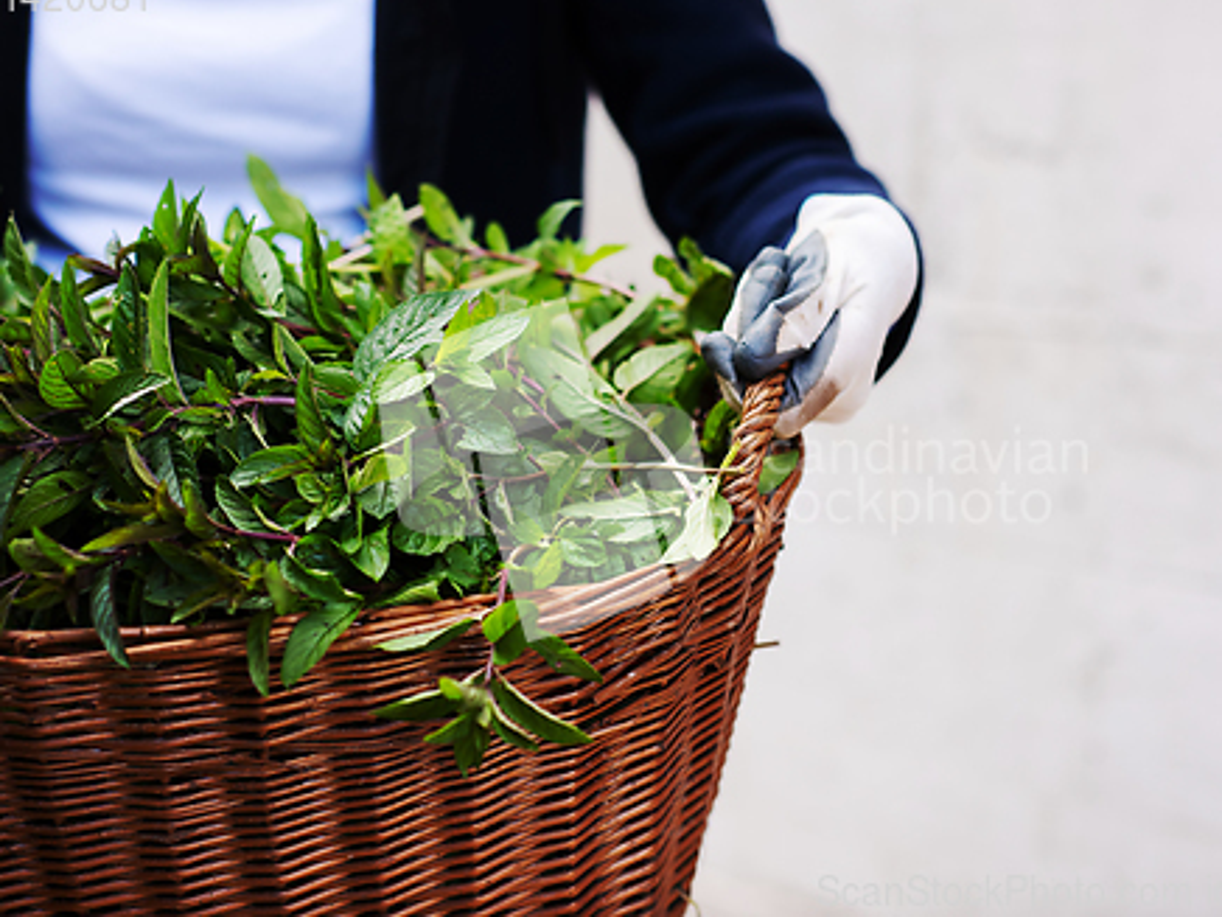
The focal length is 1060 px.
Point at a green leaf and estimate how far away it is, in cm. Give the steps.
Position in the image: (163, 335)
Edge pixels: (161, 262), (172, 402)
Apparent size = sqrt((172 - 161)^2 + (402 - 262)^2) = 140 px
Actual size: about 5.2 cm
Depth = focal length * actual size / apparent size = 1060 * 5.2 / 140 = 39.4 cm
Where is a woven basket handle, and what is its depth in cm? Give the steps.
Position in the image: (755, 444)
Edge pixels: (738, 520), (780, 368)
Apparent size = sqrt((780 - 738)^2 + (520 - 368)^2) = 158 px
Actual size: about 6.2 cm
Depth = focal length * actual size / apparent size = 1060 * 6.2 / 158 = 41.6 cm
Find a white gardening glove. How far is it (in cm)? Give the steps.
Position in the image: (819, 309)
Edge pixels: (732, 399), (889, 203)
Apparent size = sqrt((889 - 732)^2 + (399 - 203)^2) = 251 px
Actual size: about 11.8 cm
Depth = focal length * actual size / apparent size = 1060 * 11.8 / 251 = 49.8 cm
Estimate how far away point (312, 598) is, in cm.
36.9
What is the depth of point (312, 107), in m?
0.735
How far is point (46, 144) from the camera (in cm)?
71.9
